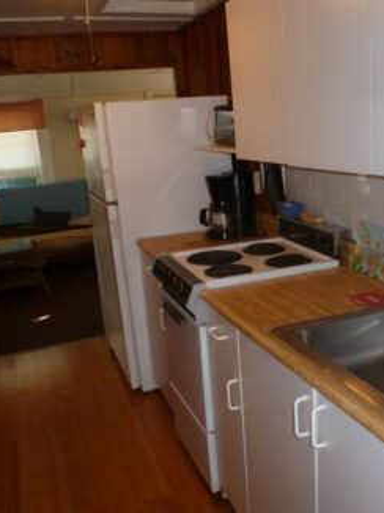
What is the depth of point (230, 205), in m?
2.889
